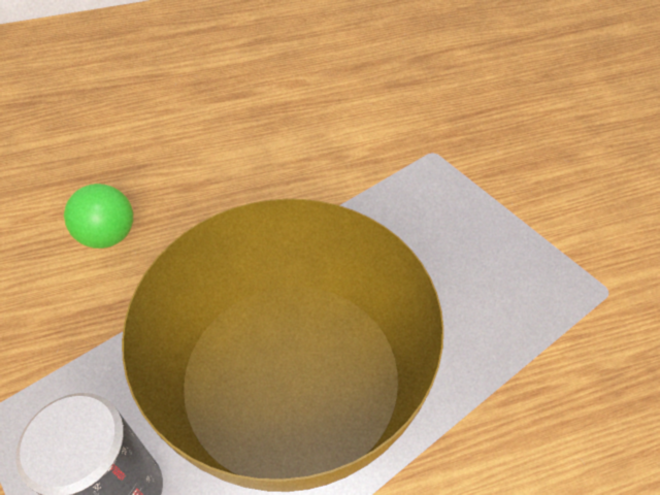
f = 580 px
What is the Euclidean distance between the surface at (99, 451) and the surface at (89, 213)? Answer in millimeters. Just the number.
272
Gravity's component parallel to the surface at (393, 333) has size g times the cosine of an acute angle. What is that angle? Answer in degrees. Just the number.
20
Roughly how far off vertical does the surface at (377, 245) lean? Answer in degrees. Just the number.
8
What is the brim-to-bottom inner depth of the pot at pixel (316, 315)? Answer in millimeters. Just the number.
103
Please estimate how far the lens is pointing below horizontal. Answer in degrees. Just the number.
53
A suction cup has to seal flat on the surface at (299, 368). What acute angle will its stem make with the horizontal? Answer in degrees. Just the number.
90
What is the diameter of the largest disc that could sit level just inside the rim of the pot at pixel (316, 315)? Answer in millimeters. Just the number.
239
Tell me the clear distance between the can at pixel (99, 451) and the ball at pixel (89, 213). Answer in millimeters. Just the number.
205
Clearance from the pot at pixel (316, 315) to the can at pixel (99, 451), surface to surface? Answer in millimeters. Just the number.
11
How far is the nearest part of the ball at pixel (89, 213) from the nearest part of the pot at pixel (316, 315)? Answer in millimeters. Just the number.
113
